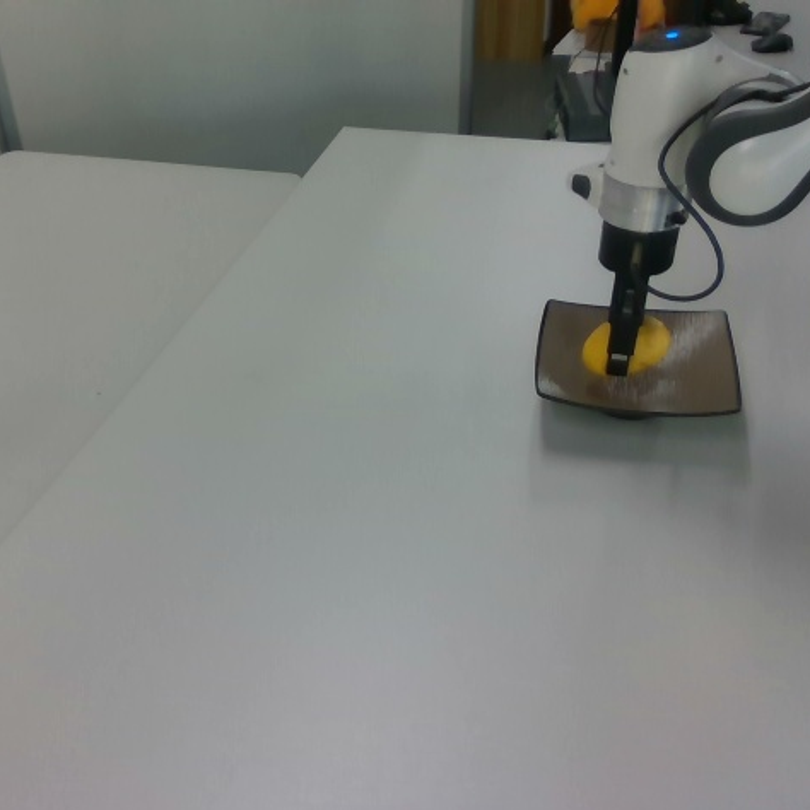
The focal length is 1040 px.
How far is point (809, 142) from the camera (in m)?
0.848
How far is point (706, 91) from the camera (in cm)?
94.6
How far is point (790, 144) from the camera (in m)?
0.852
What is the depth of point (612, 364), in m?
1.128
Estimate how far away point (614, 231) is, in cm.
105.4
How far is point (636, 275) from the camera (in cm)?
106.1
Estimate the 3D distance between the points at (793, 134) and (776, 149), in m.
0.017
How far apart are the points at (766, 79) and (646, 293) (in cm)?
24.0
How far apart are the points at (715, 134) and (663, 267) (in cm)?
20.1
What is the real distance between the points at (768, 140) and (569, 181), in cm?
26.1
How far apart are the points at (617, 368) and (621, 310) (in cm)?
9.3
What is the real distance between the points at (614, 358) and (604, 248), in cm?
12.3
